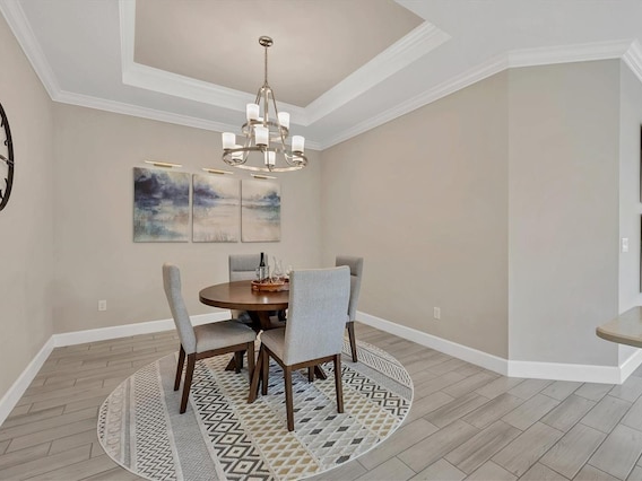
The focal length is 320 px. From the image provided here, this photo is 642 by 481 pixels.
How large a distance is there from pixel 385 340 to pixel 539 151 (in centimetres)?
240

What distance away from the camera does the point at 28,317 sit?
2669 mm

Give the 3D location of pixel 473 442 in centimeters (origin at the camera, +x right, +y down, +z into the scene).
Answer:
(89, 117, 181)

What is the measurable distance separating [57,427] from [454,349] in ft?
10.3

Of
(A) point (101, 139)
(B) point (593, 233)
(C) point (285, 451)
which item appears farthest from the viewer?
(A) point (101, 139)

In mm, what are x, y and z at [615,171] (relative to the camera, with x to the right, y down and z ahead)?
(2335, -550, 2414)

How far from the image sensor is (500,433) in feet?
6.16

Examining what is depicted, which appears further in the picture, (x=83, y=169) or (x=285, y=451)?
(x=83, y=169)

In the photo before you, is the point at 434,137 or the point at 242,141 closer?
the point at 434,137

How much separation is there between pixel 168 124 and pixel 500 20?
3.67m

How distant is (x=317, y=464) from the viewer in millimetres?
1653

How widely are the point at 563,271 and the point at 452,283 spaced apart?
2.99 ft

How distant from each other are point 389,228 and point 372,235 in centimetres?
34

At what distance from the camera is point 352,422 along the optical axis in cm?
201

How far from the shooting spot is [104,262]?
3.71m

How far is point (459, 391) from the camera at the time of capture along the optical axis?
240 centimetres

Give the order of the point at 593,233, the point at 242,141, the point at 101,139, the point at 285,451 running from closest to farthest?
the point at 285,451 → the point at 593,233 → the point at 101,139 → the point at 242,141

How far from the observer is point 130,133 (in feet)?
12.6

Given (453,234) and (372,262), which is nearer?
(453,234)

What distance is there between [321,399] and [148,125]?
12.0 ft

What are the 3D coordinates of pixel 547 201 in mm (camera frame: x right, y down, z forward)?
(1897, -325, 2568)

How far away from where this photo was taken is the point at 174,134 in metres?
4.07

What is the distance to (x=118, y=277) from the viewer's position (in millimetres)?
3781
